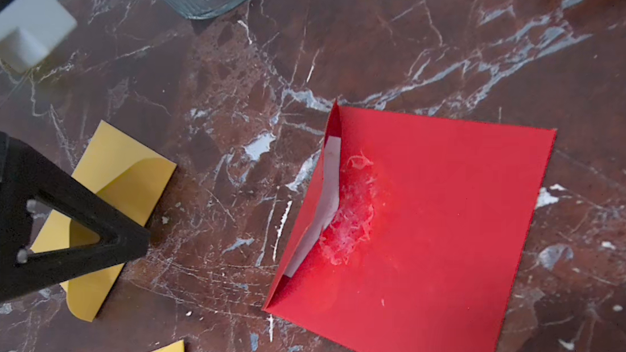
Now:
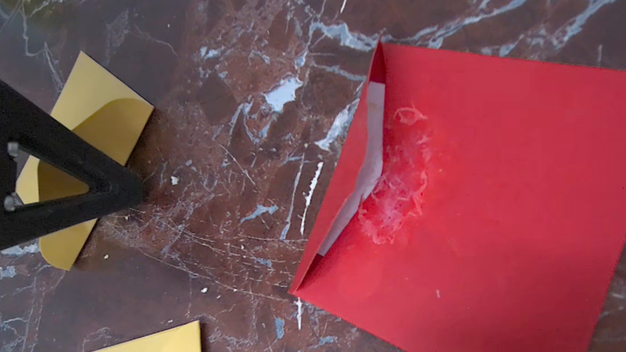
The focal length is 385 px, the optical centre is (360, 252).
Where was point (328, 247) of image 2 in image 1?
[294, 269]
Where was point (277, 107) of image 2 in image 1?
[254, 157]
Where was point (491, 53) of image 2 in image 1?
[422, 113]
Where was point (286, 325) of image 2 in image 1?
[260, 339]
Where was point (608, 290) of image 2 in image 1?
[511, 292]
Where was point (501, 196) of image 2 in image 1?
[430, 222]
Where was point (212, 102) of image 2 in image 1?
[199, 154]
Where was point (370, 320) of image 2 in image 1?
[330, 328]
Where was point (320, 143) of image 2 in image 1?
[289, 185]
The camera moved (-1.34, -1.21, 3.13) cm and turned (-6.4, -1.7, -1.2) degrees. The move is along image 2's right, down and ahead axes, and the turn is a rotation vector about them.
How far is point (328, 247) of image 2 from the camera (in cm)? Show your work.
Match in image 1: (294, 269)
Lens distortion: small
Corrected for the turn = (294, 269) rotated by (6.4, 1.7, 1.2) degrees = (306, 225)
Shift in x = 306 - 328 = -22 px
Pixels from centre = 306 - 360 = -54 px
Depth = (focal length * move right - pixels from centre * move ahead) / shift = (385 * (-1.34) - (-54) * 3.13) / (-22) = (-515.9 - (-169.02)) / (-22) = -346.88 / (-22) = 15.8 cm
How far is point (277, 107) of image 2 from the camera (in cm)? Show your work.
Match in image 1: (254, 157)
Lens distortion: small, but non-square pixels can throw off triangulation
Depth by eye ~ 19.3 cm
